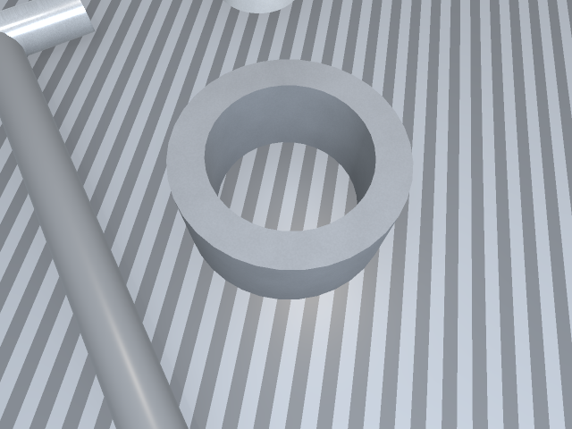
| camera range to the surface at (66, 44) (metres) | 0.28 |
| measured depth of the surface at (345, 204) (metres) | 0.24 |
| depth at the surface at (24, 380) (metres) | 0.20 |
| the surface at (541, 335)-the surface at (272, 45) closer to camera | surface at (541, 335) |
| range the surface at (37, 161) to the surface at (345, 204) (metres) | 0.16 |
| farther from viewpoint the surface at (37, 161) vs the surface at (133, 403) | surface at (37, 161) |
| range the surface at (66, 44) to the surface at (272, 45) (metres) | 0.13 |
